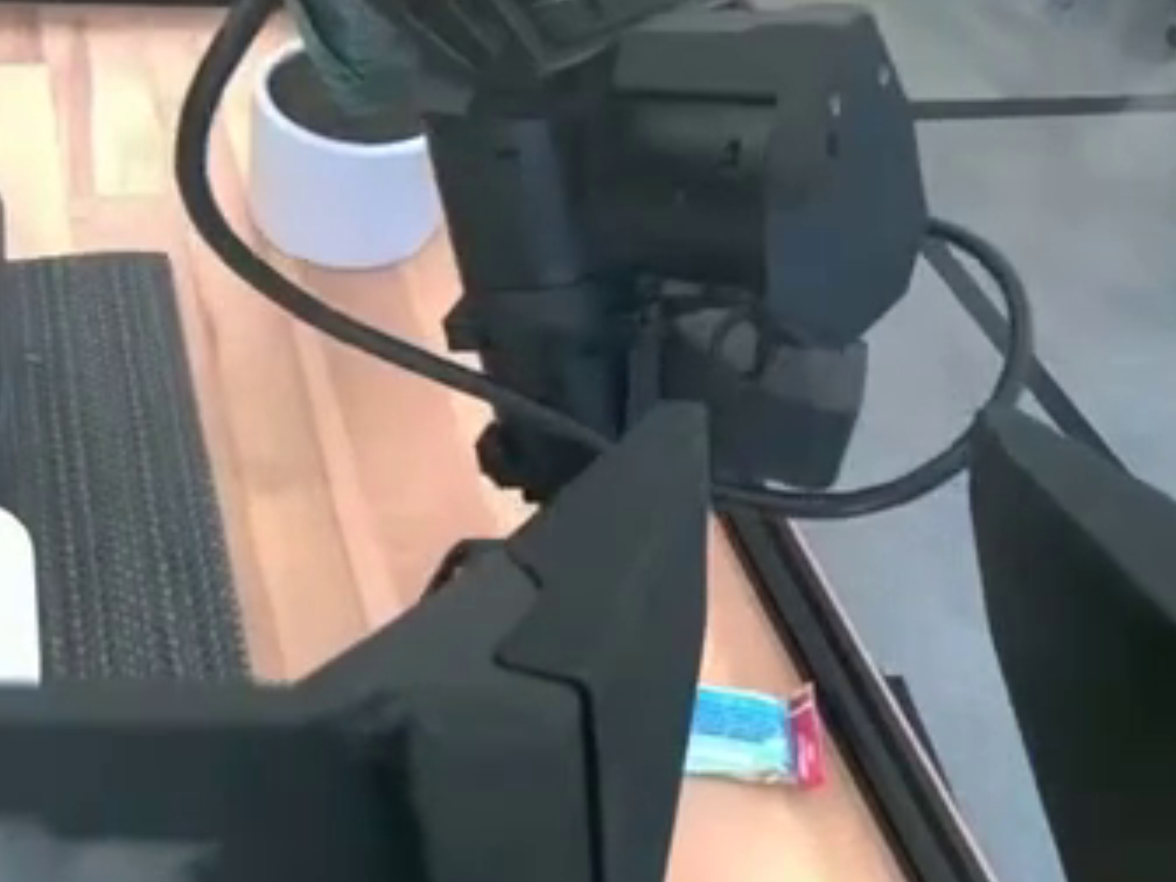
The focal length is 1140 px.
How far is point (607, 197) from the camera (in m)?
0.28
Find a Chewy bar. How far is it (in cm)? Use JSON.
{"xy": [754, 733], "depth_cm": 43.8}
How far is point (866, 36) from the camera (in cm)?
25.7
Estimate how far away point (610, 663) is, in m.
0.07
